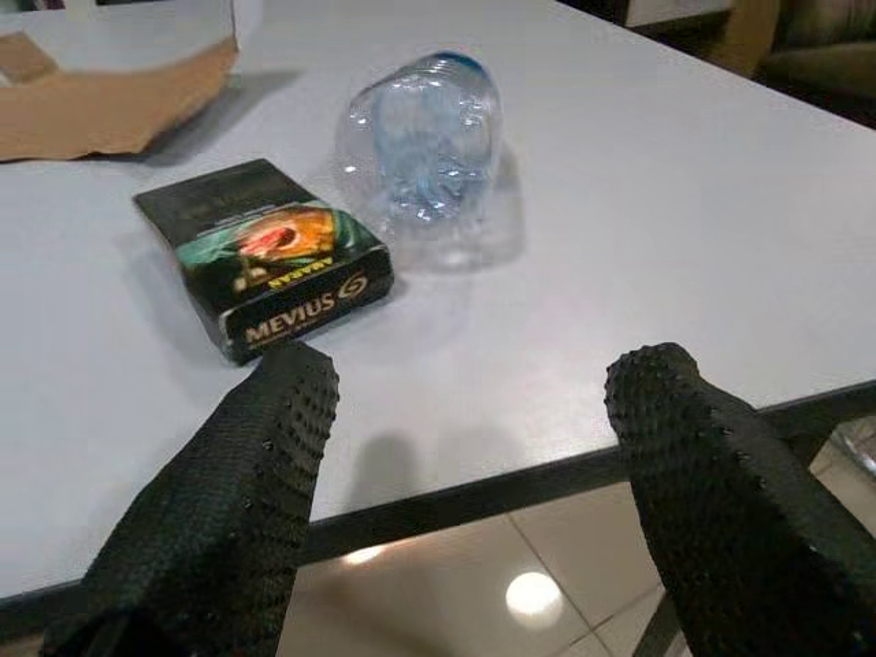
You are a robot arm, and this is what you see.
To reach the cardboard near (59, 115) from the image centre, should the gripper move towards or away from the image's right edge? away from
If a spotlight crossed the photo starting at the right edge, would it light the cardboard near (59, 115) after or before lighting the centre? after
